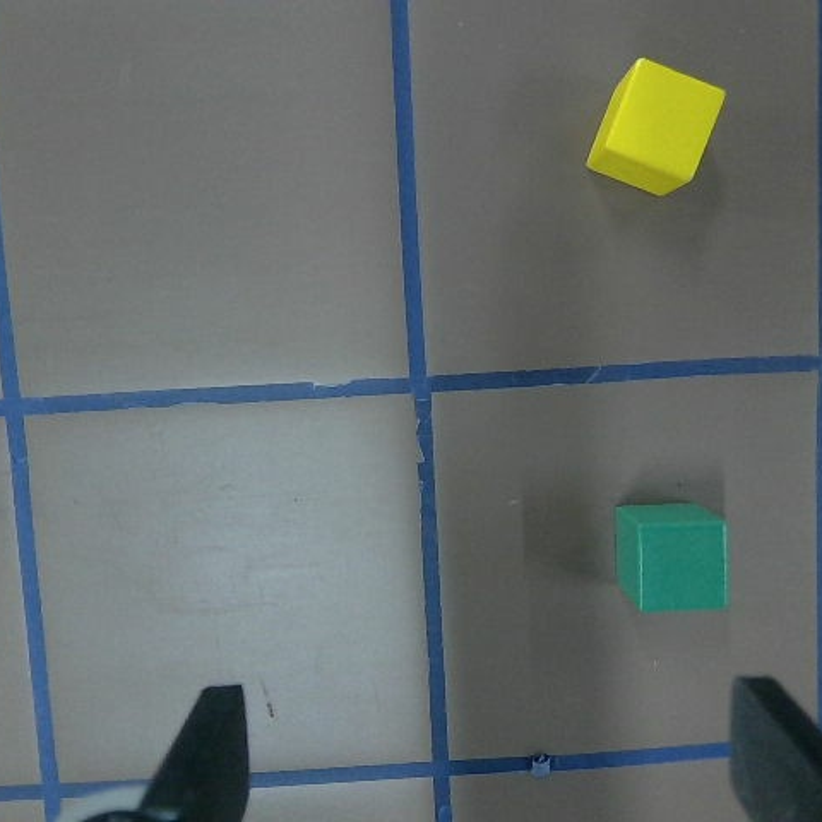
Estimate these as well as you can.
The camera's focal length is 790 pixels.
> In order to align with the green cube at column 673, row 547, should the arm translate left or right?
Pretty sure it's right.
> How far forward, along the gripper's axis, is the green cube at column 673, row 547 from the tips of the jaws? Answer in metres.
Still 0.268 m.
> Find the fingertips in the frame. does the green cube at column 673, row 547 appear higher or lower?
The green cube at column 673, row 547 is higher in the frame.
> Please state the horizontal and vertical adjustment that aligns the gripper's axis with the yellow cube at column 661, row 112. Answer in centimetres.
Move the gripper 10.9 cm to the right and 18.3 cm up.
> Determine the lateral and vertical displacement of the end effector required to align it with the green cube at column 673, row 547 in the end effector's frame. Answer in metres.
To line the gripper up with the green cube at column 673, row 547 in its own frame, it should move 0.123 m to the right and 0.045 m down.
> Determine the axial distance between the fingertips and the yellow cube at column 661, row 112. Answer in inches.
10.7 in or so.
